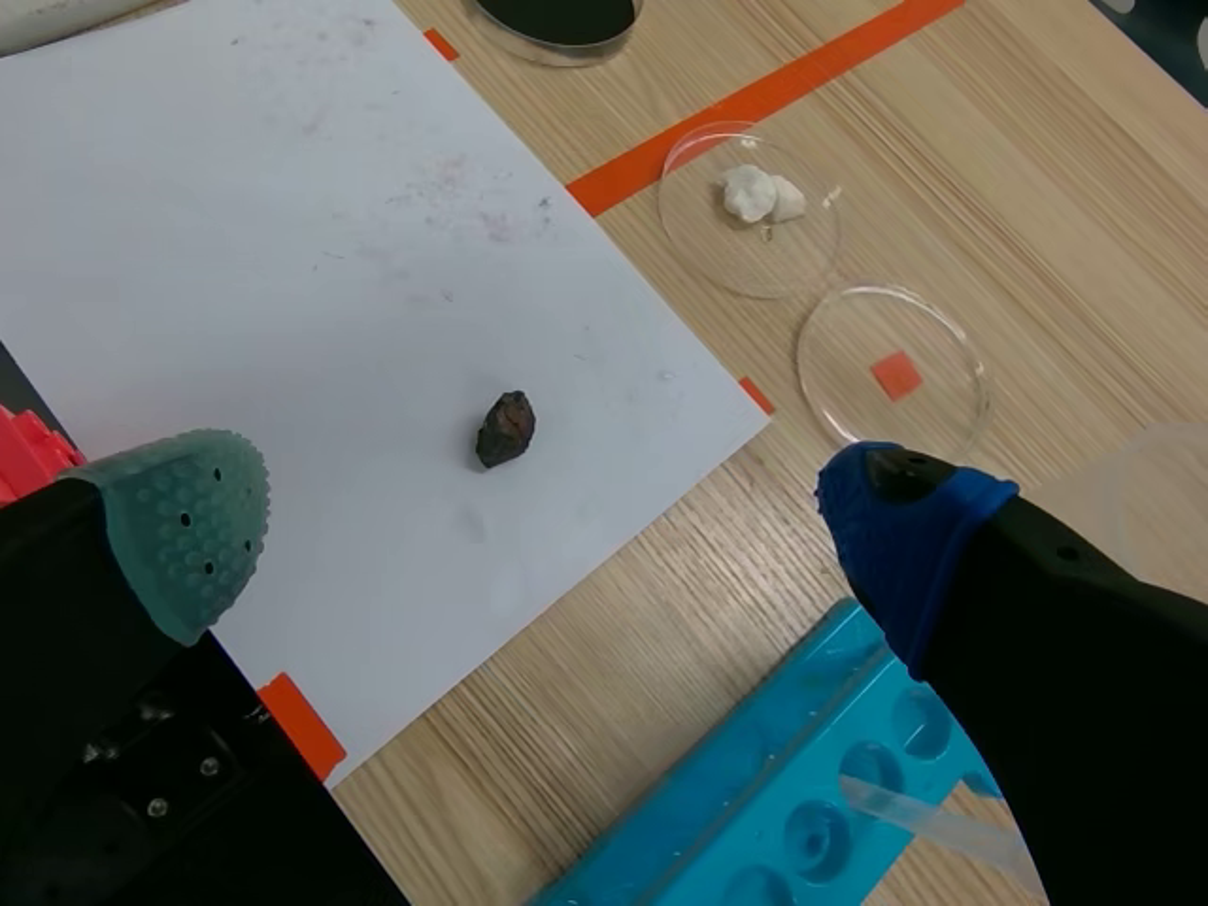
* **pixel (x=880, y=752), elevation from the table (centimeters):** 2.0
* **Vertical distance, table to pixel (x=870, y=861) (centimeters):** 2.1
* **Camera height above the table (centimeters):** 26.8
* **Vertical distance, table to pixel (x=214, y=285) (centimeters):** 0.0
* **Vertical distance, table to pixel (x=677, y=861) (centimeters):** 1.6
